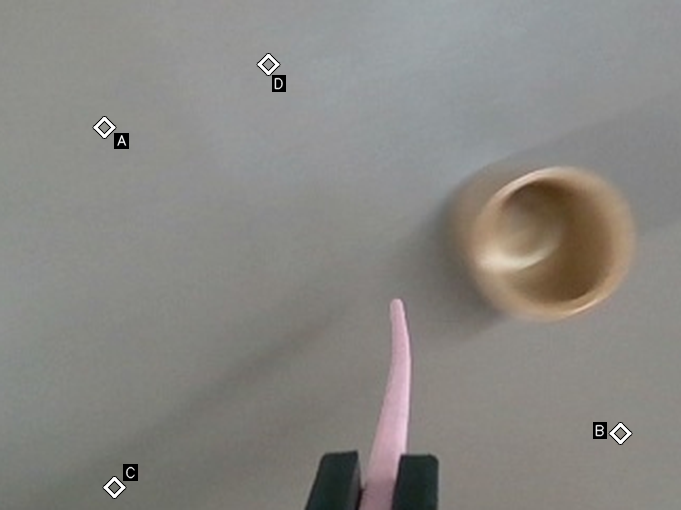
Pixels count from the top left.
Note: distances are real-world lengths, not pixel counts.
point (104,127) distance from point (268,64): 11.4cm.
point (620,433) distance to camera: 56.9cm.
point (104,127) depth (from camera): 54.2cm.
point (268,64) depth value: 53.4cm.
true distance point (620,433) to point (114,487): 35.0cm.
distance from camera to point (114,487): 57.9cm.
